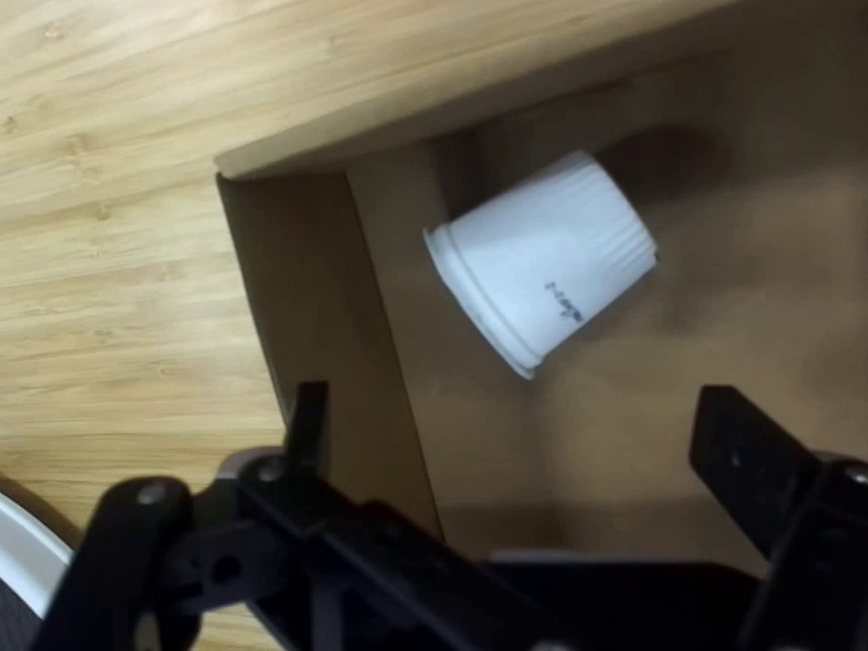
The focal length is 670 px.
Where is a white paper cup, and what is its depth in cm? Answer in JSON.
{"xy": [543, 254], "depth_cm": 16.1}
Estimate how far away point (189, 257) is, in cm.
25.2
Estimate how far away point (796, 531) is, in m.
0.093
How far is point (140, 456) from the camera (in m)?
0.288
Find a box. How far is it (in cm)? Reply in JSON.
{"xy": [778, 133], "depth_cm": 17.3}
